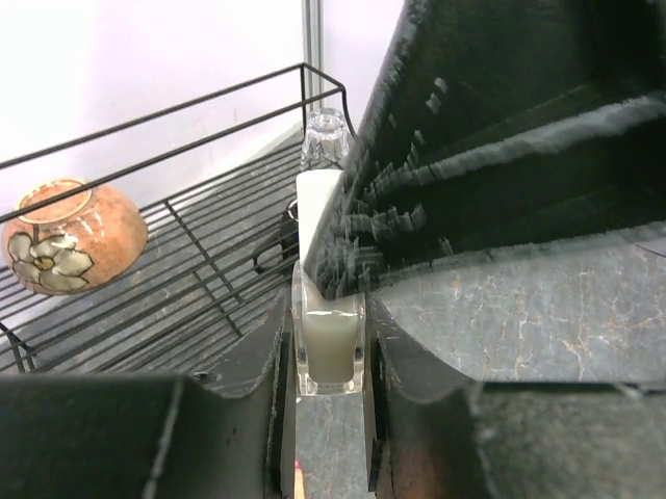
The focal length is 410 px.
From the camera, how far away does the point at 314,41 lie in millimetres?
789

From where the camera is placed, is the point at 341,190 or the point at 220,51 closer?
the point at 341,190

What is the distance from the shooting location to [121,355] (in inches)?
19.60

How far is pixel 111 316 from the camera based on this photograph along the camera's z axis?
1.759 ft

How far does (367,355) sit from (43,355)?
21.20 inches

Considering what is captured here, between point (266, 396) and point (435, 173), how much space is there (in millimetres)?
49

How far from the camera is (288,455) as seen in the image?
0.105 m

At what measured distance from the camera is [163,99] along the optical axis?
1.944ft

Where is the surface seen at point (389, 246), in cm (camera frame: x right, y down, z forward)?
(1.1, -0.1, 8.7)

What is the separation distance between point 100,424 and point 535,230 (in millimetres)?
71

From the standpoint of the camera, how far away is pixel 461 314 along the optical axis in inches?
21.66

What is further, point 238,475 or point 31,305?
point 31,305

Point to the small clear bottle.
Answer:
[330,359]

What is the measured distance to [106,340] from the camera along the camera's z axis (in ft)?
1.683

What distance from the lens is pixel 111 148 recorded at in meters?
0.556

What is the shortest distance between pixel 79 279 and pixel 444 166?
0.406 m

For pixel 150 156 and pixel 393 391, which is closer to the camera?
pixel 393 391

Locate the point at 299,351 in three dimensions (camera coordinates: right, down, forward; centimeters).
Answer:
(-1.1, 2.9, 11.6)
